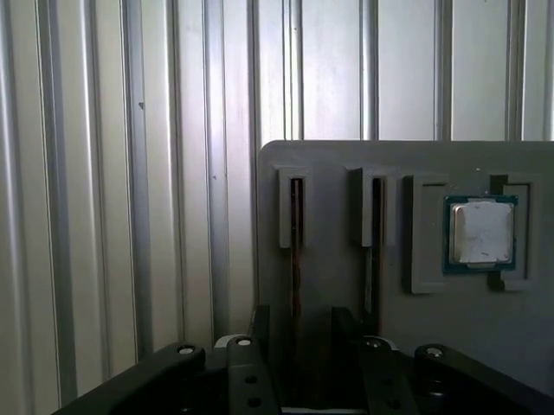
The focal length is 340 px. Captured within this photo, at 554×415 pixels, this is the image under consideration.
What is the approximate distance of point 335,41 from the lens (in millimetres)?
171

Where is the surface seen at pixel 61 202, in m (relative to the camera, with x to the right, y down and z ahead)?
(-0.108, -0.004, 0.169)

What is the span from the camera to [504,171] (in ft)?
0.557

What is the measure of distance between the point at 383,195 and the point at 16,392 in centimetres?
20.7

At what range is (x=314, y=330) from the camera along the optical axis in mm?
171

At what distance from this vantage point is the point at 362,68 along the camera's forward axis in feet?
0.567

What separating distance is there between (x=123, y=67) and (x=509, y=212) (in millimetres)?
200

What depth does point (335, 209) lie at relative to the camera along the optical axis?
0.167 metres

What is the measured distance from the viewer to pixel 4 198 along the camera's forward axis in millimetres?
167

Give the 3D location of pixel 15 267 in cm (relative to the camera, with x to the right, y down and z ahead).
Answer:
(-13.2, 2.8, 17.0)

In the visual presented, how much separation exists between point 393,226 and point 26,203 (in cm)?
17.7

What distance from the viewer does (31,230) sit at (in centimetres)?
16.9

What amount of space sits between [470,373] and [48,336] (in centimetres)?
18.8

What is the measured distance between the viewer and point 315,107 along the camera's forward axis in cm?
17.3

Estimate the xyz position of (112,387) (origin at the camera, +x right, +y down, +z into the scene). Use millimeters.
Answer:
(-40, 43, 82)

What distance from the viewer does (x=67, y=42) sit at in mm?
165

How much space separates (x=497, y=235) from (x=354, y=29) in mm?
123

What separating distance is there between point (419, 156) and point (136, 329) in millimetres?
168
